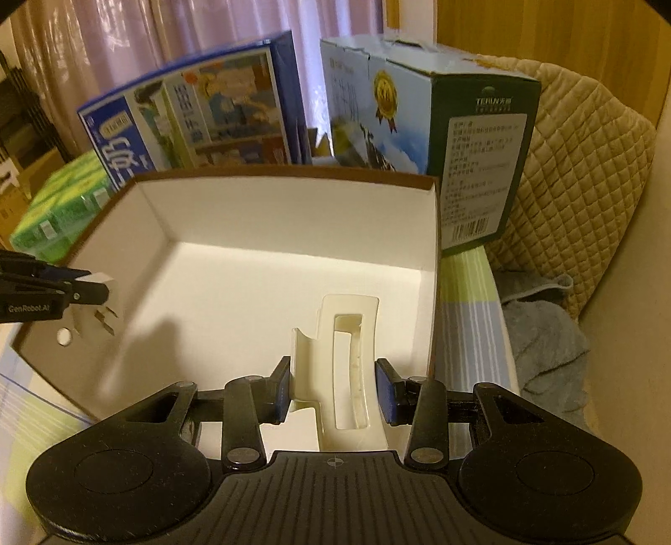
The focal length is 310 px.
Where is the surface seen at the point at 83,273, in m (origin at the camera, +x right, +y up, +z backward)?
(-0.215, 0.014, -0.206)

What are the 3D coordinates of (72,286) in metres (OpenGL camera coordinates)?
(-0.199, 0.003, -0.178)

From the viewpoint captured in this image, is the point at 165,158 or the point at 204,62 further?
the point at 165,158

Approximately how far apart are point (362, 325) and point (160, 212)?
0.333 meters

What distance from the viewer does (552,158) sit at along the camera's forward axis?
363 mm

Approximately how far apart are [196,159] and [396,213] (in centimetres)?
24.8

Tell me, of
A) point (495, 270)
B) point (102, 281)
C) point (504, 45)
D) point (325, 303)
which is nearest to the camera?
point (325, 303)

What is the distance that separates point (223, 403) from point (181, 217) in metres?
0.331

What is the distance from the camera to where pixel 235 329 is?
0.305m

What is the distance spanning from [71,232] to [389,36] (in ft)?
1.866

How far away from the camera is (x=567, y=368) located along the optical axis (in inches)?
17.84

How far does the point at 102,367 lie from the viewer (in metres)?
0.284

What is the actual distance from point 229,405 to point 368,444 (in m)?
0.062

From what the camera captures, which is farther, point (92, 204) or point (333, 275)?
point (92, 204)

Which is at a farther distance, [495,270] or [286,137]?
[495,270]

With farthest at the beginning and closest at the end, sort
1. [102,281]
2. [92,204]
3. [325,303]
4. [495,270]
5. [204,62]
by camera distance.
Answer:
1. [495,270]
2. [92,204]
3. [204,62]
4. [102,281]
5. [325,303]

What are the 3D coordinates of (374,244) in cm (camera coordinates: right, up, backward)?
(4.1, 4.7, -31.2)

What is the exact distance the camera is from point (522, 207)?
1.418 ft

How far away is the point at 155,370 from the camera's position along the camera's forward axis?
282 millimetres

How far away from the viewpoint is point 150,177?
1.004ft

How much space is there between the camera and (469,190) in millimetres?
267

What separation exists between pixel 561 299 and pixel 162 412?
0.642m

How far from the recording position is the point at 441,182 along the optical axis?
250mm
